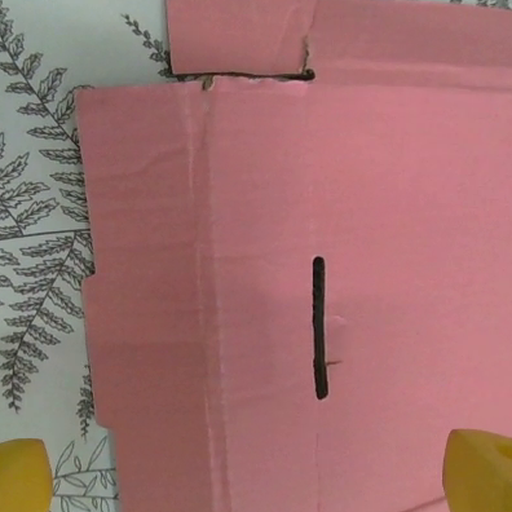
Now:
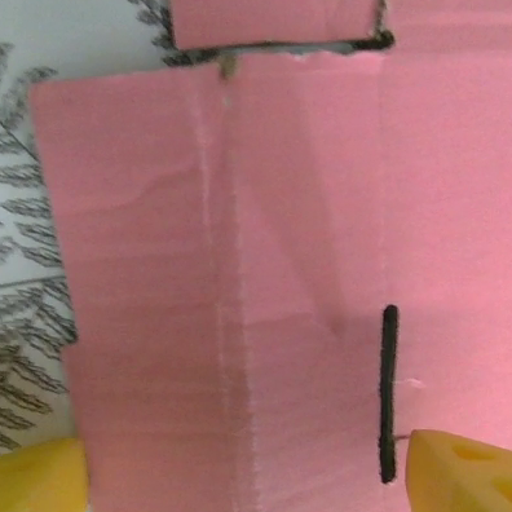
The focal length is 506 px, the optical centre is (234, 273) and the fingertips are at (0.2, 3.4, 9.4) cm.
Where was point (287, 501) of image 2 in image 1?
[245, 401]
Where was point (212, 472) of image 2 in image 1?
[189, 373]
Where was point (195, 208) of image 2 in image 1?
[183, 175]
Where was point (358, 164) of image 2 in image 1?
[294, 157]
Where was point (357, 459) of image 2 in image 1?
[297, 375]
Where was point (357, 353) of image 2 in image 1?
[295, 290]
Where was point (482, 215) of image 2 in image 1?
[383, 200]
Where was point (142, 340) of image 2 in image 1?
[141, 271]
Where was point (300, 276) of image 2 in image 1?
[256, 230]
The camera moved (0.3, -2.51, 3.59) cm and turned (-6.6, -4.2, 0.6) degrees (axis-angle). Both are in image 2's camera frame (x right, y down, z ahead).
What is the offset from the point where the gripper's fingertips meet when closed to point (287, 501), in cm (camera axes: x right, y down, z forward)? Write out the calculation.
In image 1: (245, 401)
Lens distortion: small
Without the rotation = (245, 401) rotated by (6.6, 4.2, -0.6) degrees = (283, 341)
Shift in y = 341 − 501 = -160 px
Pixels from centre = 341 − 273 = 68 px
Depth = (focal length × move down − pixels from centre × move ahead) / shift = (506 × (-2.51) − 68 × 3.59) / (-160) = (-1270.06 − 244.12) / (-160) = -1514.18 / (-160) = 9.5 cm
Right of the camera = (x − centre x) × depth / focal length = (287 − 234) × 9.5 / 506 = 1.0 cm
Down from the camera = (y − centre y) × depth / focal length = (501 − 273) × 9.5 / 506 = 4.3 cm
From the fingertips = (right, down, depth) − fingertips = (1.0, 4.3, 9.5) − (0.2, 3.4, 9.4) = (0.8, 0.9, 0.1) cm
Would the fingertips close on that exact spot? yes
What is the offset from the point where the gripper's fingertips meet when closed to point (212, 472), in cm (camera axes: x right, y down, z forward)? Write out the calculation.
In image 1: (189, 373)
Lens distortion: small
Without the rotation = (189, 373) rotated by (6.6, 4.2, -0.6) degrees = (227, 314)
Shift in y = 314 − 472 = -158 px
Pixels from centre = 314 − 273 = 41 px
Depth = (focal length × move down − pixels from centre × move ahead) / shift = (506 × (-2.51) − 41 × 3.59) / (-158) = (-1270.06 − 147.19) / (-158) = -1417.25 / (-158) = 9.0 cm
Right of the camera = (x − centre x) × depth / focal length = (212 − 234) × 9.0 / 506 = -0.4 cm
Down from the camera = (y − centre y) × depth / focal length = (472 − 273) × 9.0 / 506 = 3.5 cm
From the fingertips = (right, down, depth) − fingertips = (-0.4, 3.5, 9.0) − (0.2, 3.4, 9.4) = (-0.6, 0.1, -0.4) cm
Would the fingertips close on that exact spot? yes
